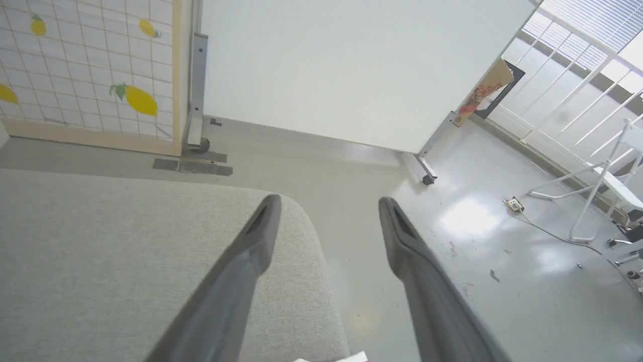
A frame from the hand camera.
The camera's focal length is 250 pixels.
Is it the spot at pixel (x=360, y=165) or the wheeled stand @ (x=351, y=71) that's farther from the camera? the spot at pixel (x=360, y=165)
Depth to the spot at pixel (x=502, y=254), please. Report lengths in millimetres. approximately 1078 mm
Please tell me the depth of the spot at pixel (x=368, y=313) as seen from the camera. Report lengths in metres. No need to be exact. approximately 0.71 m
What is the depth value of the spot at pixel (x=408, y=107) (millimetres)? approximately 1165 mm
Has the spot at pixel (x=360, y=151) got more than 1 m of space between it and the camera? yes
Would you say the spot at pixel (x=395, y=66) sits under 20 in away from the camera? no
